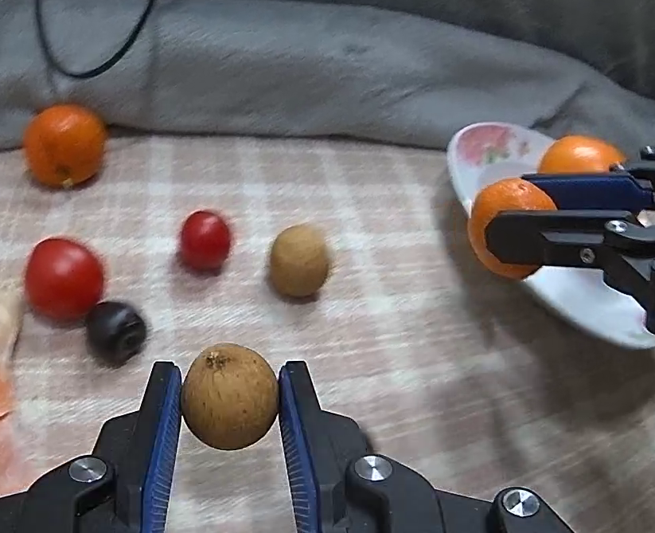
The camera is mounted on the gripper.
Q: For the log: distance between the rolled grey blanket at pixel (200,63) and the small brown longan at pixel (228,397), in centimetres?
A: ~19.4 centimetres
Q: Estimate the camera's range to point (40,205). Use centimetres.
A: About 20.2 centimetres from the camera.
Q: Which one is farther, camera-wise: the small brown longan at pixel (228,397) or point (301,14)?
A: Point (301,14) is farther.
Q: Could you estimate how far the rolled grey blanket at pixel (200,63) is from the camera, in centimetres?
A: Close to 23.9 centimetres.
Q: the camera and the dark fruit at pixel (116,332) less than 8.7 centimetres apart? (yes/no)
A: no
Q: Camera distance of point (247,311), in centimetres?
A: That's 20.0 centimetres.
